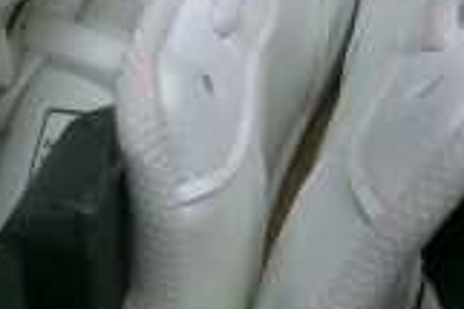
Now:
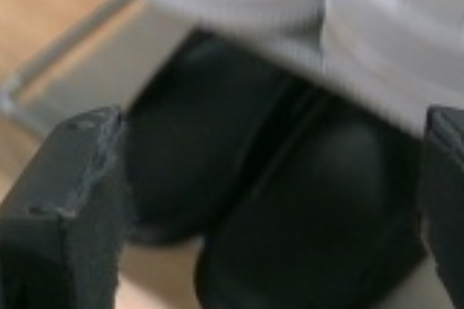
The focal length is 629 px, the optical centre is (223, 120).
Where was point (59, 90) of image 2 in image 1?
out of view
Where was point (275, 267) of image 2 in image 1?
out of view
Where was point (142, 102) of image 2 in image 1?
out of view
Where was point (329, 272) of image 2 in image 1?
out of view
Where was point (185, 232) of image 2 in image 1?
out of view
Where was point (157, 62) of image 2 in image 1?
out of view
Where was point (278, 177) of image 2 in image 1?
out of view
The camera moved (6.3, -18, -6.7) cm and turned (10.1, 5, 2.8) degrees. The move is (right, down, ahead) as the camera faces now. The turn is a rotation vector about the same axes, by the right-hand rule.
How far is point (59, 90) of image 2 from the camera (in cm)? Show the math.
In image 1: out of view, so can't triangulate
Estimated depth ≈ 45.0 cm
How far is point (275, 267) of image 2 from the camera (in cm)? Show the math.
In image 1: out of view, so can't triangulate
Estimated depth ≈ 32.5 cm
